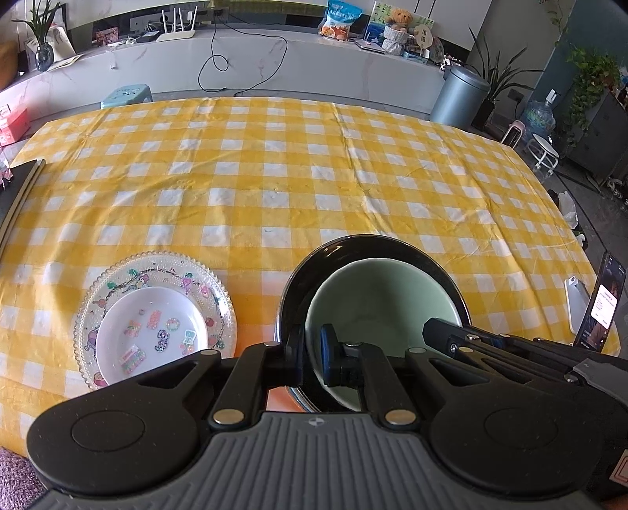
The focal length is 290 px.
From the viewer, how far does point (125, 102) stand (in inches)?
33.66

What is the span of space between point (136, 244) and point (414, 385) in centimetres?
28.0

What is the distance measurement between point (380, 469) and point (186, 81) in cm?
159.1

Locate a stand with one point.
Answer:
(577, 302)

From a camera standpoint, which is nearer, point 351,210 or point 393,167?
point 351,210

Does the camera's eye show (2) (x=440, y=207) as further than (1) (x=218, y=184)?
Yes

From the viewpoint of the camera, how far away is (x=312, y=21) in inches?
47.87

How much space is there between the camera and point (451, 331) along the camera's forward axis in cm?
15.1

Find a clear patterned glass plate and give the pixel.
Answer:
[118, 283]

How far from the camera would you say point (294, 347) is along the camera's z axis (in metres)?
0.11

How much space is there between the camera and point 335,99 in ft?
4.48

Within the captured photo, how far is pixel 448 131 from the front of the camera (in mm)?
537

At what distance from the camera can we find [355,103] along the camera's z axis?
54.35 inches

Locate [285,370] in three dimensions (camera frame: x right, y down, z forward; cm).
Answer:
(-1.0, 3.8, 9.8)

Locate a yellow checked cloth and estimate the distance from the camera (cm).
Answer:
(294, 177), 35.2 cm

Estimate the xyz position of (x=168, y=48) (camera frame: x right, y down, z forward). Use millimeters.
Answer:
(-694, -1015, 983)

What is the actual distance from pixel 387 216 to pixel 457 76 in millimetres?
1382

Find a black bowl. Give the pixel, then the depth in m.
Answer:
[314, 263], 0.164 m

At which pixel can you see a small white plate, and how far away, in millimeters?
[151,334], 199 millimeters

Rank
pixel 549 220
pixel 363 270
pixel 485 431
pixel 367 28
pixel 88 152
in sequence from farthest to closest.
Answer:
pixel 367 28 > pixel 549 220 > pixel 88 152 > pixel 363 270 > pixel 485 431

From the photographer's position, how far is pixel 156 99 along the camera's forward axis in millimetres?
1117

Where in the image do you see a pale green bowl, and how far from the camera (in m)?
[377, 302], 0.179 m

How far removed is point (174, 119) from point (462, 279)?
475 mm
